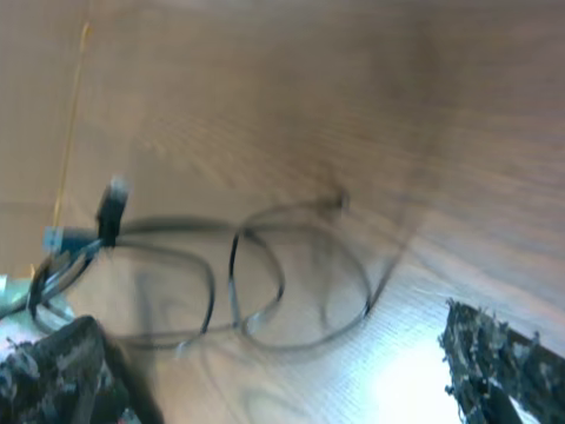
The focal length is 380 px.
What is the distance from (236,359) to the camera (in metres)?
0.456

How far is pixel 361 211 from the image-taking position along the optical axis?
34.3cm

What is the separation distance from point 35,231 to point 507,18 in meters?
1.089

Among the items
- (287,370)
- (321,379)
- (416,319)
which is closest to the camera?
(416,319)

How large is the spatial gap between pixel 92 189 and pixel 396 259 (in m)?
0.714

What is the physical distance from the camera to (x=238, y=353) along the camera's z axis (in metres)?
0.453

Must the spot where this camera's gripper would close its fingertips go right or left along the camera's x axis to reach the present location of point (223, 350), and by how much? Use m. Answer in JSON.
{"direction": "left", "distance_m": 0.069}

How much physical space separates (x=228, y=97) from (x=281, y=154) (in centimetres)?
12.8

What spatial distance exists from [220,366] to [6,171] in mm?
775

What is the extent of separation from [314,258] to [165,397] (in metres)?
0.369

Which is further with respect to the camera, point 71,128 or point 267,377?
point 71,128

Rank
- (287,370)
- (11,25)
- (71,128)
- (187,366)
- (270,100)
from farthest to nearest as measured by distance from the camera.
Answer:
(71,128)
(11,25)
(187,366)
(270,100)
(287,370)

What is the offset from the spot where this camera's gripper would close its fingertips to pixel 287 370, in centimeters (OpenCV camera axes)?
(1.0, 13.0, 30.3)

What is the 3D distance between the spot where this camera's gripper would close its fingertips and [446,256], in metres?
0.234

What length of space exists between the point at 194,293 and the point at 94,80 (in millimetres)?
591

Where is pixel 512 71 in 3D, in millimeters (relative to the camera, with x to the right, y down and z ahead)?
(156, -96, 265)

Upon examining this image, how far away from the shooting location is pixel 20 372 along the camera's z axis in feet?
0.231

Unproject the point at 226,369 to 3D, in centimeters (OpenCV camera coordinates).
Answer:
(-6.9, 19.4, 46.9)

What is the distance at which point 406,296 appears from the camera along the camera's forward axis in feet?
1.023

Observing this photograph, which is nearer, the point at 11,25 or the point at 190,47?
the point at 190,47

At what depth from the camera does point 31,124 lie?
2.896 ft

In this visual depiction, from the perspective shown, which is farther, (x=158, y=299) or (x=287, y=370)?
(x=158, y=299)

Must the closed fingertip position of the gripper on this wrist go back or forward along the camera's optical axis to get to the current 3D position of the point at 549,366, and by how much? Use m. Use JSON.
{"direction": "back", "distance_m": 0.024}

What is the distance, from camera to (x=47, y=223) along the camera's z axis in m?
0.984

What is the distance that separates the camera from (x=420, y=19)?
12.25 inches

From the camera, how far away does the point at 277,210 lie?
41.7cm

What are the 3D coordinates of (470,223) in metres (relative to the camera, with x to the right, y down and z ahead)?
(0.135, 0.008, 0.281)
